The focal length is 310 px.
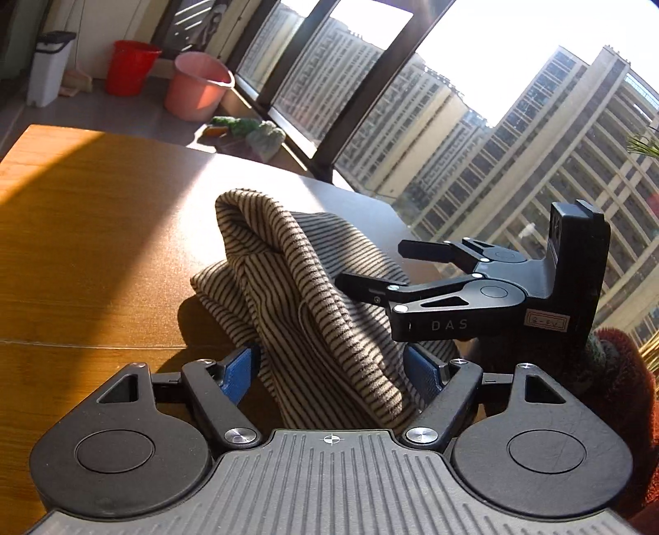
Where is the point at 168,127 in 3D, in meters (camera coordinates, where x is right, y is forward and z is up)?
(-0.864, 1.352, 0.776)

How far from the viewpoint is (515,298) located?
0.151m

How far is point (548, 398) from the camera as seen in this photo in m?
0.066

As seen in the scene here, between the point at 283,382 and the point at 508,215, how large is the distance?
1.037m

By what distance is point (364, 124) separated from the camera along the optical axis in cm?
125.6

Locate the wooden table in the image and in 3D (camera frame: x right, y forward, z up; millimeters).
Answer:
(82, 247), at (-179, 170, 18)

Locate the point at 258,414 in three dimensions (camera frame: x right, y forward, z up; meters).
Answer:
(-0.043, 0.169, -0.085)

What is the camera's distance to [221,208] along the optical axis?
0.573 feet

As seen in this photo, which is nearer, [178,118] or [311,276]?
[311,276]

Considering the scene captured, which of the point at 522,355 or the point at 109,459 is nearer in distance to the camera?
the point at 109,459

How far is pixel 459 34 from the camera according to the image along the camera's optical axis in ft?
2.918

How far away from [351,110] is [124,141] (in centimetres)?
113.7

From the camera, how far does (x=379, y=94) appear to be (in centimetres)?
115.8

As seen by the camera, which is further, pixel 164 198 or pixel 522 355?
pixel 164 198

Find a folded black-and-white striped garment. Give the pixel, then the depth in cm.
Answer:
(288, 288), 16.3 cm

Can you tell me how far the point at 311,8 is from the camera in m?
1.343

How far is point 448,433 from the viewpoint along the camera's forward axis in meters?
0.060

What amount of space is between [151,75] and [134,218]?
2.187 meters

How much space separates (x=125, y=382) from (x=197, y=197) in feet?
0.800
